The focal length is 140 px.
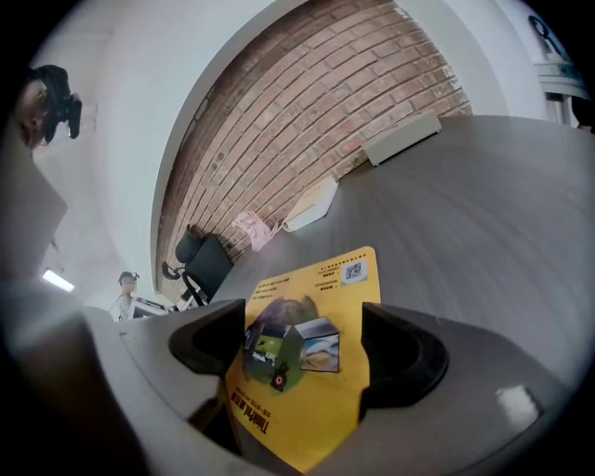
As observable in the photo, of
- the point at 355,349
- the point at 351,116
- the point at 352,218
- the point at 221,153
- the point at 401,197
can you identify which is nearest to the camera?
the point at 355,349

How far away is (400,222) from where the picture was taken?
0.168m

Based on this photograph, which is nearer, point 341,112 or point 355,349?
point 355,349

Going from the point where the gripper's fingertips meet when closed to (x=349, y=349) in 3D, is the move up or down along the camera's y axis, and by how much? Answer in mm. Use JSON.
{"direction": "down", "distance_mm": 49}

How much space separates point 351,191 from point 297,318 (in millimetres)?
342

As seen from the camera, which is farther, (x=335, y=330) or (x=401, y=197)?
(x=401, y=197)

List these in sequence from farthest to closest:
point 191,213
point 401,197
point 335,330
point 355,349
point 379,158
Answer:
point 191,213
point 379,158
point 401,197
point 335,330
point 355,349

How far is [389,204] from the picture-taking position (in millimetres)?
214

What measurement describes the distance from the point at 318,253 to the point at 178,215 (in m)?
1.131

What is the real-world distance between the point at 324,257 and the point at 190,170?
875 mm

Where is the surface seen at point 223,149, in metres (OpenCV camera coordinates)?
(-0.357, -0.406, 0.547)

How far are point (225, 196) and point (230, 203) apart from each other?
4.3 centimetres

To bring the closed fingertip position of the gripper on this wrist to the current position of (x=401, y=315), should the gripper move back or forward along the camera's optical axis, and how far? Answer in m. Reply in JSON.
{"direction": "back", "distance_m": 0.054}

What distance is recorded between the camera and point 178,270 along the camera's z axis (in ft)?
3.333

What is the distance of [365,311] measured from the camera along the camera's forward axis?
0.075 meters

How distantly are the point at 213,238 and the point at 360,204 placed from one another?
0.862 m

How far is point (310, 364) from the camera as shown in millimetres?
111

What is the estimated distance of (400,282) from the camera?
0.116m

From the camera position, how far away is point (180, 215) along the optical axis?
84.5 cm

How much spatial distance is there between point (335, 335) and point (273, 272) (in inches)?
9.24

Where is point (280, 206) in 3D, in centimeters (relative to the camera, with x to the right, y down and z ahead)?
(-9.6, -14.2, 67.0)

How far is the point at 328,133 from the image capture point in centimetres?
45.2

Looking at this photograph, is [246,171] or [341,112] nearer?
[341,112]

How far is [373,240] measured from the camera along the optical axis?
0.185 m

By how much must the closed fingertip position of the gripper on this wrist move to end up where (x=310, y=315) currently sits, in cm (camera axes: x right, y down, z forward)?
(2.1, 4.7, 5.6)

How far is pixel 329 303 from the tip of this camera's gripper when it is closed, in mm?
72

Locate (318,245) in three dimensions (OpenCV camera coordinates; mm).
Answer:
(37, 20, 282)
